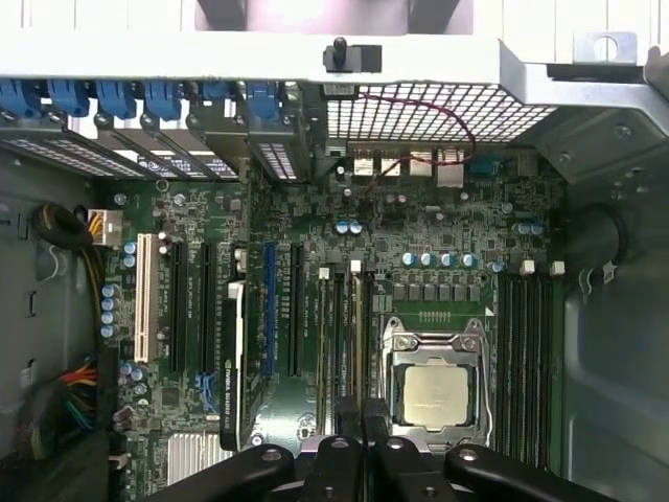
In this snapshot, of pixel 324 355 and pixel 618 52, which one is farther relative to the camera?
pixel 324 355

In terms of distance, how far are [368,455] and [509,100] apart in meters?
0.164

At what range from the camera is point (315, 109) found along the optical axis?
20.4cm

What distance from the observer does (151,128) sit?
0.181 m

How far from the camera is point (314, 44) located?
139mm

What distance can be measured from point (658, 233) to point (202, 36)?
0.746 feet

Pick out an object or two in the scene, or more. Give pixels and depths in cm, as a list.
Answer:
- CPU socket (436, 391): 27.9 cm
- black expansion card (232, 356): 21.8 cm

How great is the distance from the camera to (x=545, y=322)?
0.937ft

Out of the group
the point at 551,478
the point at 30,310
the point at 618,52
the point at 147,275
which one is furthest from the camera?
the point at 147,275

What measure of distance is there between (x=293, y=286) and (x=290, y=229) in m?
0.040

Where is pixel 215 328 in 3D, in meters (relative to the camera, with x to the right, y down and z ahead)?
(-0.080, 0.049, 0.284)

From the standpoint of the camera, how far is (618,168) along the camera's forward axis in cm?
20.2

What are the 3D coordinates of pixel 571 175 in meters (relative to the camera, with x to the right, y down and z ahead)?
(0.136, -0.047, 0.234)

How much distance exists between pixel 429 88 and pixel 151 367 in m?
0.250

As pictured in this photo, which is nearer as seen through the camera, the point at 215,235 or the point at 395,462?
the point at 395,462

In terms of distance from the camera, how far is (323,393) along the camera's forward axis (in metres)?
0.283

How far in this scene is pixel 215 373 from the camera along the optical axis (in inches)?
11.04

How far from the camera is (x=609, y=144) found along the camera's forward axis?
0.191 meters
